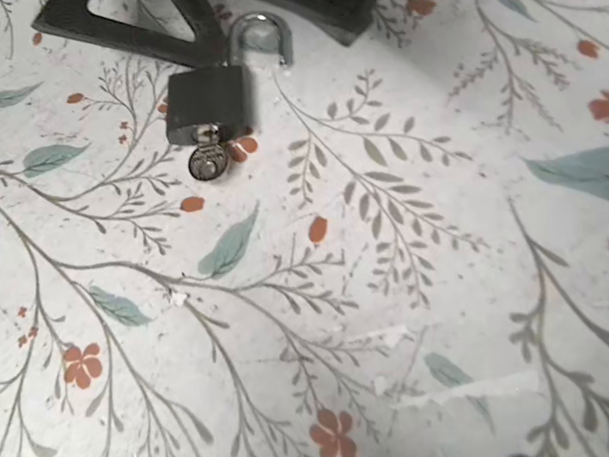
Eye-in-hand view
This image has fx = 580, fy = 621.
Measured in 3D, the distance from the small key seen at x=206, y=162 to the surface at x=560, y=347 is 13 cm.
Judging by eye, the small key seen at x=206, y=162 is 22 cm from the camera.
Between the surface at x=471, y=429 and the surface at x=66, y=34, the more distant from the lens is the surface at x=66, y=34.
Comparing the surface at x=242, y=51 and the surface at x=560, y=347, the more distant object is the surface at x=242, y=51.
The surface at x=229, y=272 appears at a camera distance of 21 cm.
